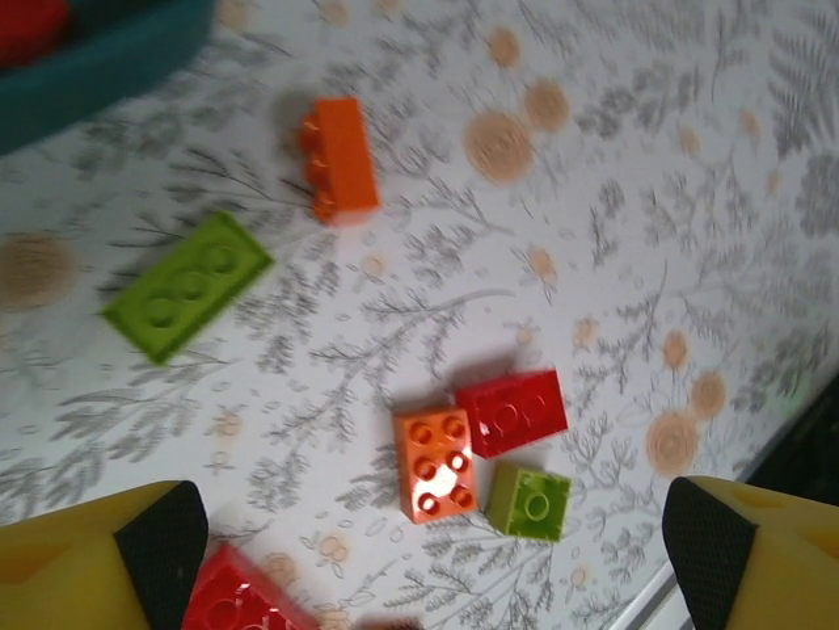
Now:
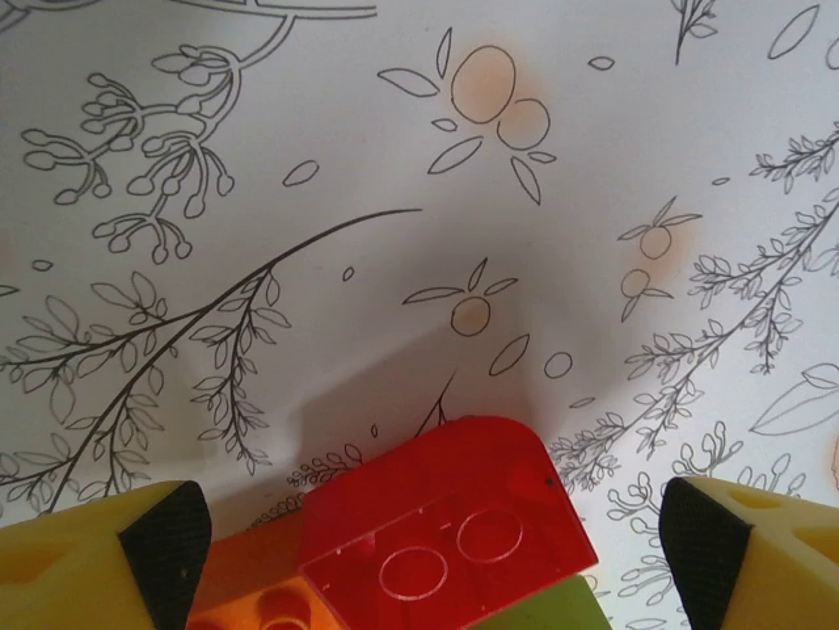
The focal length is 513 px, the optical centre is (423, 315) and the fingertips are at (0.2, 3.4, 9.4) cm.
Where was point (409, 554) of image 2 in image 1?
[505, 408]
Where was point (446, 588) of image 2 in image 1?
[515, 426]
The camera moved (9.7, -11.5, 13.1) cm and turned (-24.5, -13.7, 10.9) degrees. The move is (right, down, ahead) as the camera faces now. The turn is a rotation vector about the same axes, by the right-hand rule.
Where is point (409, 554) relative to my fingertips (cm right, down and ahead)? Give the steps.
Match in image 1: (505, 408)
Lens distortion: small
Corrected for the turn = (505, 408) rotated by (24.5, 13.7, -10.9) degrees = (639, 152)
Parallax in y = 152 - 554 = -402 px
Pixels from centre = 152 - 315 = -163 px
Depth = (focal length * move down - pixels from centre * move ahead) / parallax = (513 * (-11.5) - (-163) * 13.1) / (-402) = (-5899.5 - (-2135.3)) / (-402) = -3764.2 / (-402) = 9.4 cm
Right of the camera = (x - centre x) * depth / focal length = (409 - 423) * 9.4 / 513 = -0.3 cm
Down from the camera = (y - centre y) * depth / focal length = (554 - 315) * 9.4 / 513 = 4.4 cm
From the fingertips = (right, down, depth) - fingertips = (-0.3, 4.4, 9.4) - (0.2, 3.4, 9.4) = (-0.5, 1.0, 0.0) cm
Would closing now pinch that exact spot? yes
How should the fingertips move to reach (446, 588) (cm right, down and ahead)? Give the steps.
Match in image 1: (515, 426)
Lens distortion: small
Corrected for the turn = (515, 426) rotated by (24.5, 13.7, -10.9) degrees = (652, 169)
Parallax in y = 169 - 588 = -419 px
Pixels from centre = 169 - 315 = -146 px
Depth = (focal length * move down - pixels from centre * move ahead) / parallax = (513 * (-11.5) - (-146) * 13.1) / (-419) = (-5899.5 - (-1912.6)) / (-419) = -3986.9 / (-419) = 9.5 cm
Right of the camera = (x - centre x) * depth / focal length = (446 - 423) * 9.5 / 513 = 0.4 cm
Down from the camera = (y - centre y) * depth / focal length = (588 - 315) * 9.5 / 513 = 5.1 cm
From the fingertips = (right, down, depth) - fingertips = (0.4, 5.1, 9.5) - (0.2, 3.4, 9.4) = (0.2, 1.7, 0.1) cm
Would closing now pinch that exact spot? maybe
